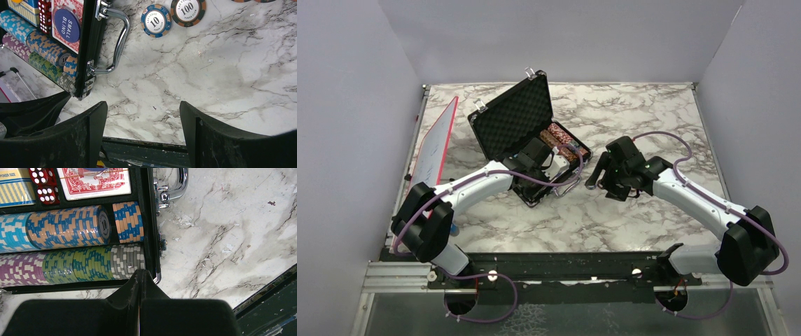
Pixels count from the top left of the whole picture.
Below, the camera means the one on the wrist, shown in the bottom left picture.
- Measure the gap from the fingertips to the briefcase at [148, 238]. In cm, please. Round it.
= 3
